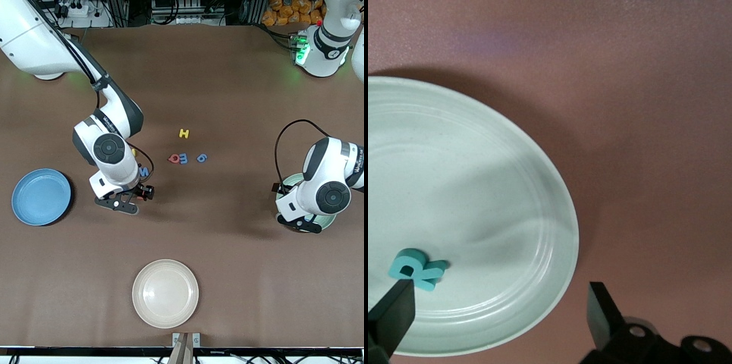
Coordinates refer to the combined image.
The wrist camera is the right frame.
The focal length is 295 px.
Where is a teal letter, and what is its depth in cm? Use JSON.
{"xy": [413, 271], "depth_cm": 20.5}
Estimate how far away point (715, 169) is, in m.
0.182
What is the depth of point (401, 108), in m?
0.155
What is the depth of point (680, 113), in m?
0.166
